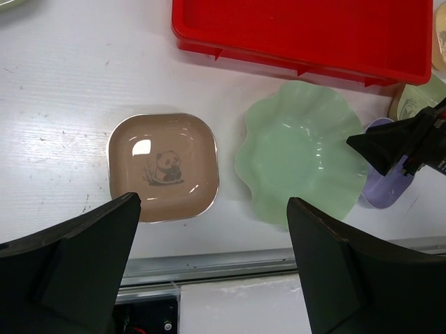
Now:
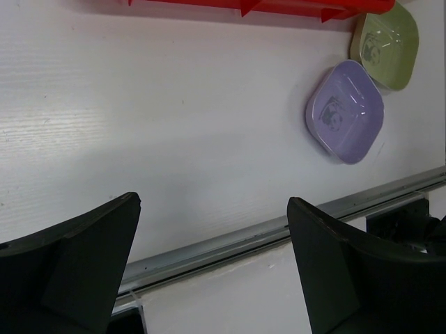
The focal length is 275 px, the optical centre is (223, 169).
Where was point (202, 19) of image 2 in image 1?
[266, 75]
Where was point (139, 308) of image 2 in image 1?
[177, 296]
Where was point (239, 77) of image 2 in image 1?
[288, 122]
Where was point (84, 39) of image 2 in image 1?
[179, 80]
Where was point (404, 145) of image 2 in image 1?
[439, 205]
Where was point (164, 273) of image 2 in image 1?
[202, 273]
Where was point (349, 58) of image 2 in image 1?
[387, 116]
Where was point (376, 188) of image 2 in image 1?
[406, 241]
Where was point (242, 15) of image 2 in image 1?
[298, 75]
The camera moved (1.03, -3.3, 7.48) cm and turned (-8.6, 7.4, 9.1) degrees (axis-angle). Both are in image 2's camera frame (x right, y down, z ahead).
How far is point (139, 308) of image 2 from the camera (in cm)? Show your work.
Match in image 1: (177, 296)
Lens distortion: small
With the camera's turn undone = (177, 296) rotated by (8.6, -7.4, -9.1) degrees = (160, 260)
Shift in y = 260 - 308 = -48 px
Pixels from centre = 260 - 169 = 91 px
Depth = (focal length × move down - pixels from centre × move ahead) / shift = (275 × (-3.3) - 91 × 7.48) / (-48) = (-907.5 - 680.68) / (-48) = -1588.18 / (-48) = 33.1 cm
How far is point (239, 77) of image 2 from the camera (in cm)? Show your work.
Match in image 1: (288, 122)
Lens distortion: small
With the camera's turn undone = (288, 122) rotated by (8.6, -7.4, -9.1) degrees = (242, 72)
Shift in y = 72 - 77 = -5 px, too small to triangulate
Depth ≈ 37.4 cm
